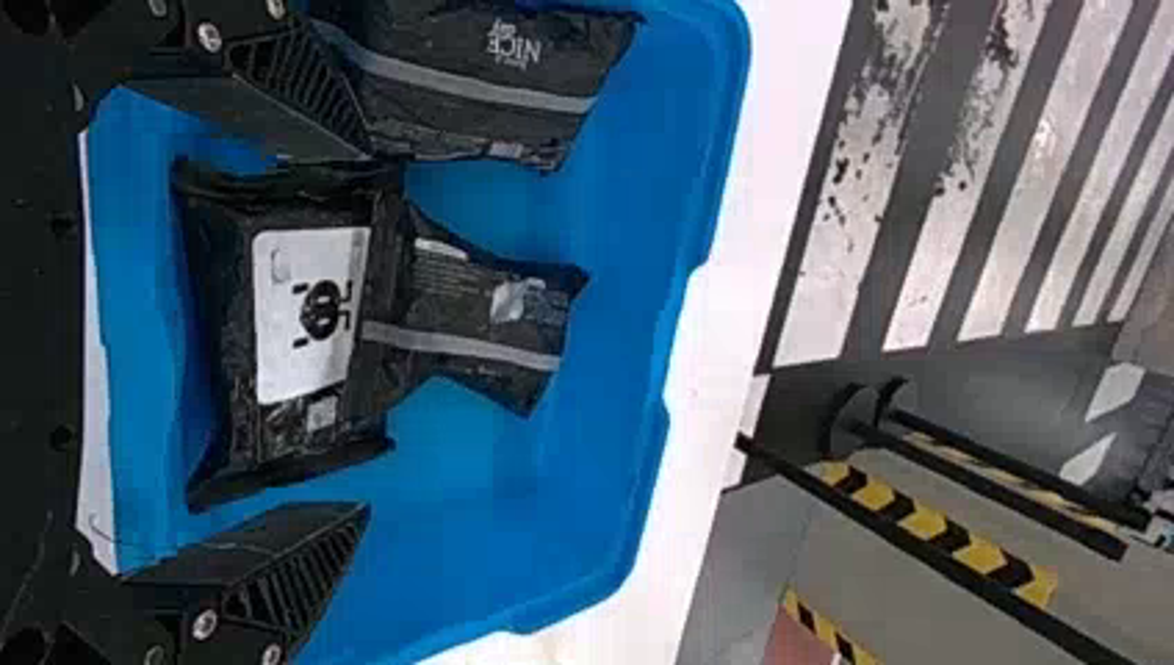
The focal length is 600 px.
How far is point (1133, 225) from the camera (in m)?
4.039
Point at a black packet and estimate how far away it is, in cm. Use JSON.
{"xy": [278, 225], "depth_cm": 20.3}
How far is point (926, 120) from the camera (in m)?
1.984
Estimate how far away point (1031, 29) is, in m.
2.208
